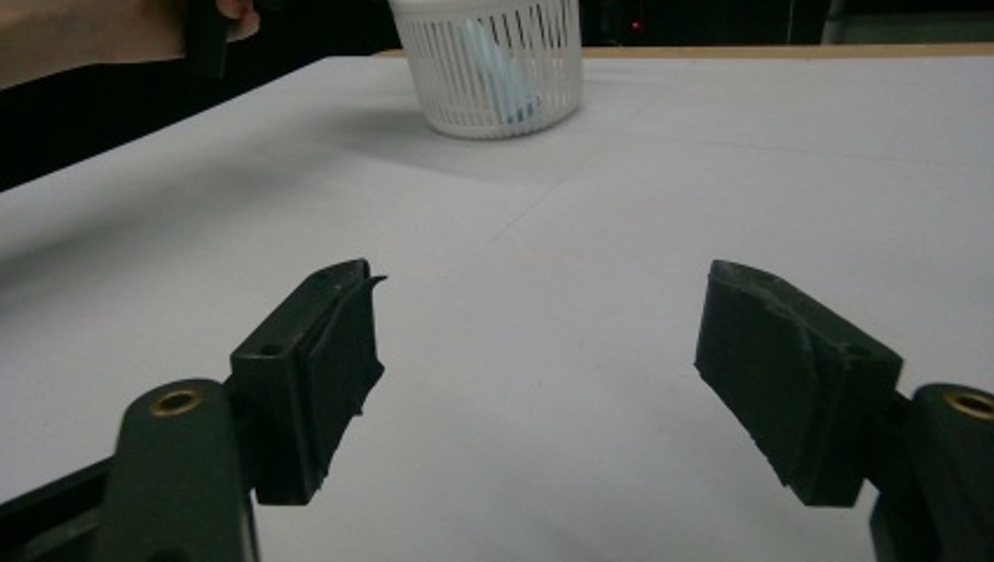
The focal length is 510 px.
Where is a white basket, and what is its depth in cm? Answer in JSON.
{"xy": [491, 50], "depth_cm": 31.5}
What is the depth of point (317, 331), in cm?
7.5
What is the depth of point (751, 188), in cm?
25.0
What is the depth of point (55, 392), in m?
0.23
